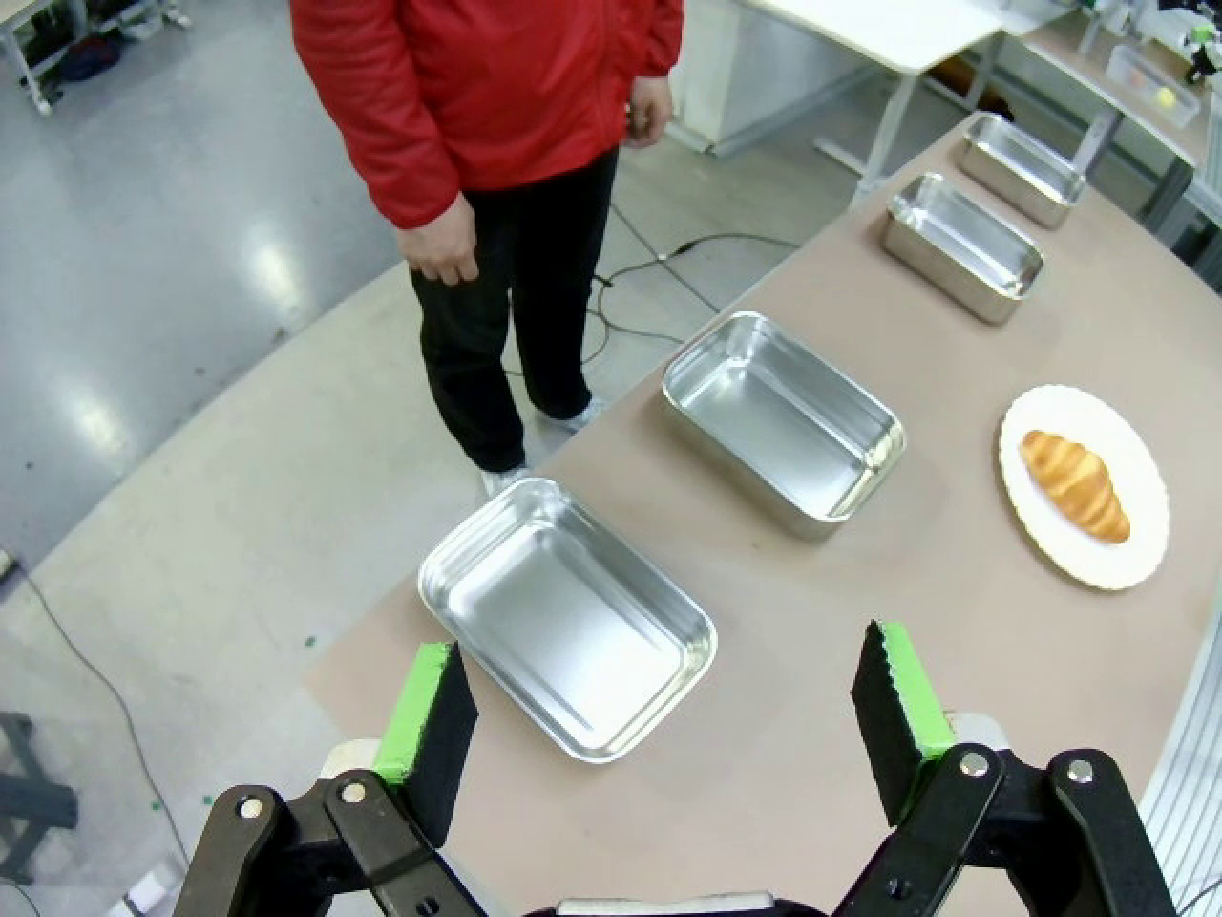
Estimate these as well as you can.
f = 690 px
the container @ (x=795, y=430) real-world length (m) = 0.190
